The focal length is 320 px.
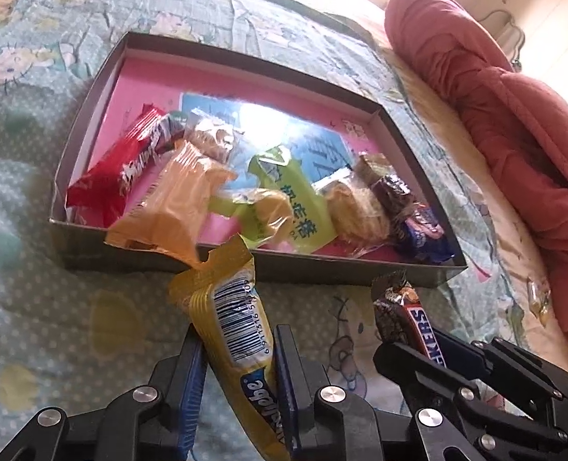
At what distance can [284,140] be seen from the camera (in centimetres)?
27.1

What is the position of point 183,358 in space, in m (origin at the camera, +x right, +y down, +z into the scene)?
(-0.031, 0.040, 0.091)

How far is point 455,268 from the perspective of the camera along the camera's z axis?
0.782 ft

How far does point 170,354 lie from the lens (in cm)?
13.5

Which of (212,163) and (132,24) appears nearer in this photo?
(212,163)

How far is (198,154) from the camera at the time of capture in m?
0.148

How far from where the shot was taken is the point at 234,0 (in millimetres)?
454

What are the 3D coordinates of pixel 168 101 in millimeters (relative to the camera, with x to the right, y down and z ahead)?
(-91, -107, 235)

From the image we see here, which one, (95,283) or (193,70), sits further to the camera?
(193,70)

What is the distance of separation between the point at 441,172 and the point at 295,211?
1.061 feet

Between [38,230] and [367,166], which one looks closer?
[38,230]

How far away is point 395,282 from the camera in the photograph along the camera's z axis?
0.510 ft

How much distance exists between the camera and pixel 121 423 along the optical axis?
0.195 feet

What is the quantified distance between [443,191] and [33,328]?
0.447 m

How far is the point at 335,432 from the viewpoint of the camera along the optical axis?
6.8 centimetres

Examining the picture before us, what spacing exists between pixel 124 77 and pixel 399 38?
2.580ft

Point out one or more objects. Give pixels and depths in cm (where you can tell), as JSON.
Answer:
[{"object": "orange packet", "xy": [176, 202], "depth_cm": 12.4}, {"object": "yellow snack packet", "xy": [236, 326], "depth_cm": 10.1}, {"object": "shallow dark box", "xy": [77, 155], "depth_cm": 15.2}, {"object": "green packet", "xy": [291, 191]}, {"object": "red bar", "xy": [116, 173], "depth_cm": 13.9}, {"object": "red quilt", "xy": [524, 124]}]

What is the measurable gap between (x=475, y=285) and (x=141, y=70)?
39.4cm
